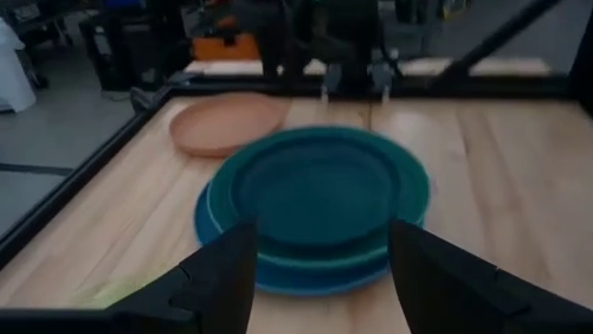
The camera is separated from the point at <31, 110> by 307cm.
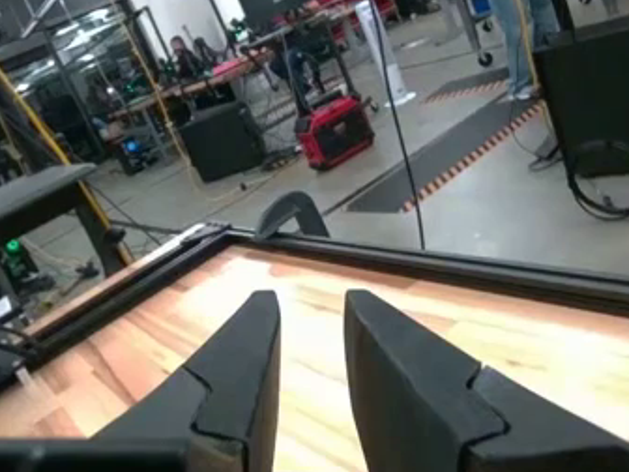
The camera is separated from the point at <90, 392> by 59cm.
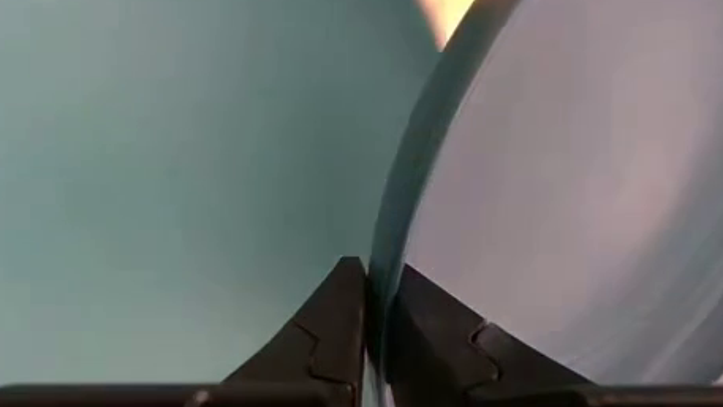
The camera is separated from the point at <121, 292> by 16cm.
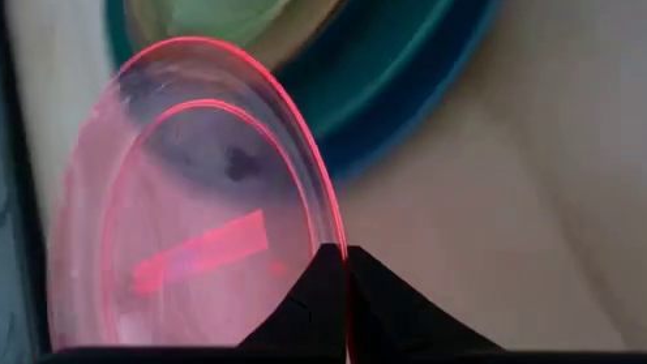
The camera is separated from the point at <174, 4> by 25cm.
